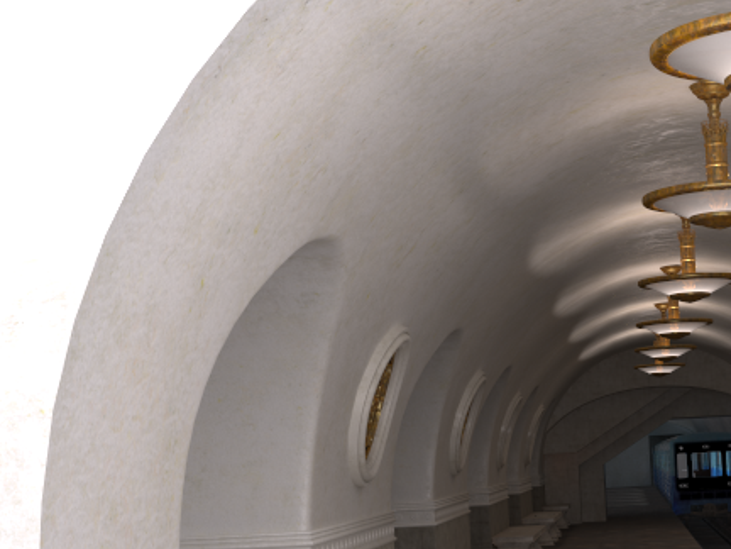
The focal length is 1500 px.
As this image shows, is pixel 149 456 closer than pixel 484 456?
Yes

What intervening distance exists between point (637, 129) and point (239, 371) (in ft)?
11.5

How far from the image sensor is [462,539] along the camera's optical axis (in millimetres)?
17686

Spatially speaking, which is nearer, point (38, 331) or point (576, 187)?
point (38, 331)

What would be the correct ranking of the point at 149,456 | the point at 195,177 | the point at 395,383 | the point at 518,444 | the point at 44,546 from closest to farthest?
the point at 44,546 → the point at 195,177 → the point at 149,456 → the point at 395,383 → the point at 518,444

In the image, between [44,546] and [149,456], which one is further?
[149,456]

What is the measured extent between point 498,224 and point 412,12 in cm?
538

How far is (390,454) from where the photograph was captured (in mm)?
12487

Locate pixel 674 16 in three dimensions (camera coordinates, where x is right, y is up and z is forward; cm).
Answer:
(169, 141, 823)

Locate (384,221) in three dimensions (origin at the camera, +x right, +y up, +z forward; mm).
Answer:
(119, 310, 8924)

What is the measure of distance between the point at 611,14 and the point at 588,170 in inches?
154

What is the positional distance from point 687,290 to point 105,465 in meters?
9.39

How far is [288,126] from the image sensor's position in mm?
6451

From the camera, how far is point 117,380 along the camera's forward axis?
19.2 feet

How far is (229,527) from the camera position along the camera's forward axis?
956 cm

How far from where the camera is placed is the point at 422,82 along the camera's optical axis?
24.4ft

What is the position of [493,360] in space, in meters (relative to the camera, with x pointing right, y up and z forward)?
(1.51, -1.00, 17.72)

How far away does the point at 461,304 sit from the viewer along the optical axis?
13205mm

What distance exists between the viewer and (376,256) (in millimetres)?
9296

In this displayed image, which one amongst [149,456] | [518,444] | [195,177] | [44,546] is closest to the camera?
[44,546]

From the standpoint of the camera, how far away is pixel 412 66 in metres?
7.13

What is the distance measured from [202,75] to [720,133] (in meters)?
5.24

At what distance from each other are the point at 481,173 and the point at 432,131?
1693 millimetres
